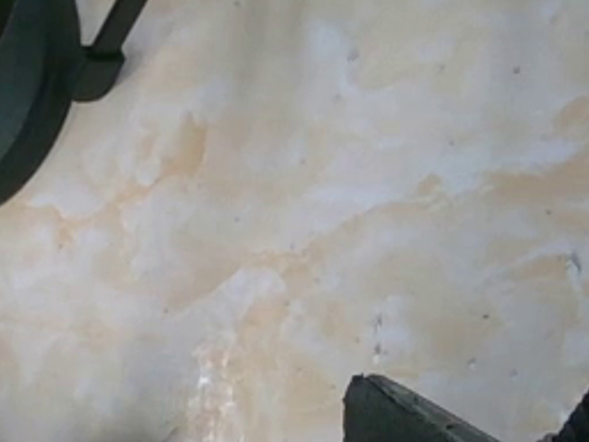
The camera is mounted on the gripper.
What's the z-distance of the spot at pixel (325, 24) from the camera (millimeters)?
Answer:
I'd say 298 mm.
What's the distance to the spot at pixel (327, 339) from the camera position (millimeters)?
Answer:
Approximately 280 mm.
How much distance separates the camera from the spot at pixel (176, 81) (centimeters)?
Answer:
Around 32 cm.
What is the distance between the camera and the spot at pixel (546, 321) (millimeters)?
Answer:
That's 257 mm.
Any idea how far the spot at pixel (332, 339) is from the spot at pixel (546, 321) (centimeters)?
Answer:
I'd say 5 cm.
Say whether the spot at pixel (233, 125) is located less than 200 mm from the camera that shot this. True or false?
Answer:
false
